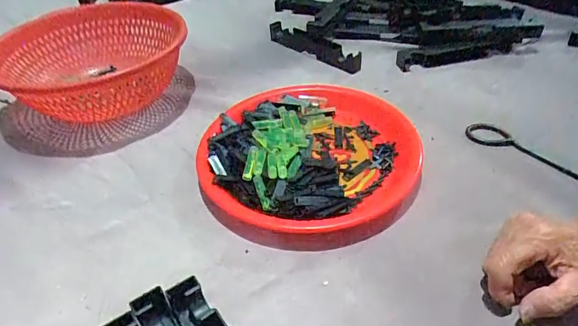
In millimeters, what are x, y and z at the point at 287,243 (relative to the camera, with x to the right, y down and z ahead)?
(-1, 79, 409)

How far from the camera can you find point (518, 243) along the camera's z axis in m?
0.333

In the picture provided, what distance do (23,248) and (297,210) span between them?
282mm

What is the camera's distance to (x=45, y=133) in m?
0.562

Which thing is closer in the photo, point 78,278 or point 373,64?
point 78,278

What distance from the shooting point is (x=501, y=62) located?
2.220 feet

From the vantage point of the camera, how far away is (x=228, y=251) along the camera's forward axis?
419mm

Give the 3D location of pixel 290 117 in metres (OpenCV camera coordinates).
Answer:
(0.003, -0.060, 0.541)

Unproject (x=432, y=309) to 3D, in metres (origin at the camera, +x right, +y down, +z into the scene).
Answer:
(0.128, 0.131, 0.364)

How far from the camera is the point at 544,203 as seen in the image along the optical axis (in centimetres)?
42.8

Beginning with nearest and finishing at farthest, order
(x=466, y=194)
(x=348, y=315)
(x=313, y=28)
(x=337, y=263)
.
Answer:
(x=348, y=315) < (x=337, y=263) < (x=466, y=194) < (x=313, y=28)

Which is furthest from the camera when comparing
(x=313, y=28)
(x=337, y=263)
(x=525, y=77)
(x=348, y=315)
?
(x=313, y=28)

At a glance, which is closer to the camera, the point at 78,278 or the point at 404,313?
the point at 404,313

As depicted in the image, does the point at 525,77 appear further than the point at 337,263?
Yes

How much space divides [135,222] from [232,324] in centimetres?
17.0

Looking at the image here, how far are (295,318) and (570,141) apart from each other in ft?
1.647

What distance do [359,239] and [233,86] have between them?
36.3 centimetres

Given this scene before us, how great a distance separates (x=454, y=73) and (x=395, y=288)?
41.4cm

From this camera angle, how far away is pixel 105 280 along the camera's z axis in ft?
1.312

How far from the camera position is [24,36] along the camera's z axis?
23.28 inches

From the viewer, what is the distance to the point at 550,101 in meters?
0.594

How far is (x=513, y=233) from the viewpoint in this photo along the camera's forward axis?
344 millimetres

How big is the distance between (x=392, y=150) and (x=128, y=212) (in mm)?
314
